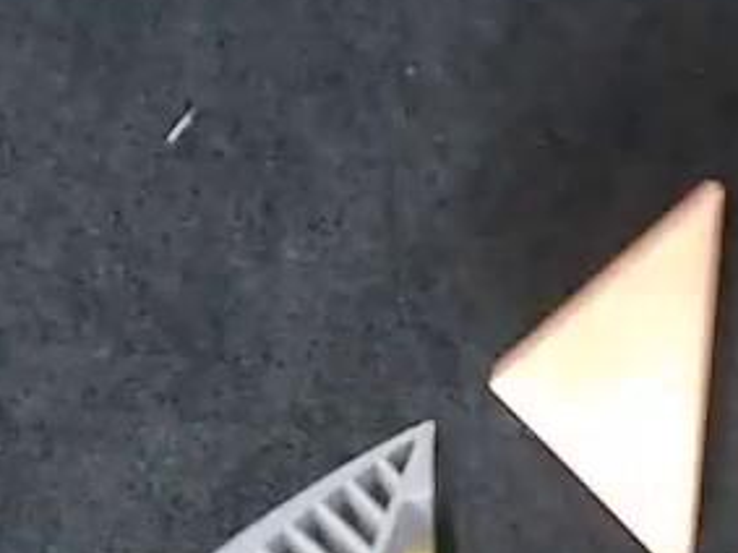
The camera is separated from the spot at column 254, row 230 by 14.1 cm.
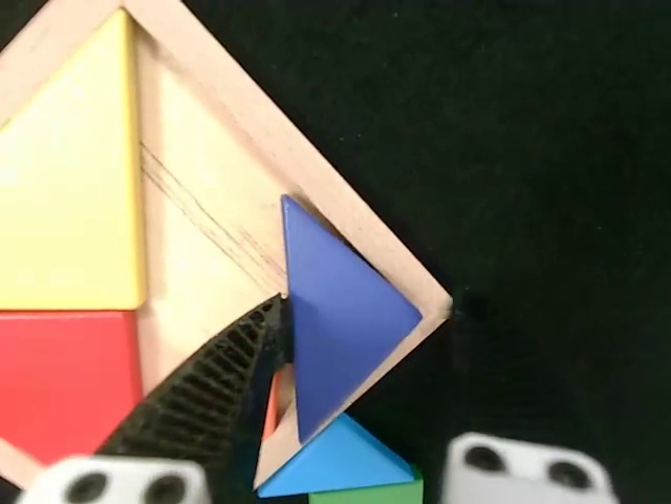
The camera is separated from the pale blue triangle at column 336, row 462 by 14.7 cm.
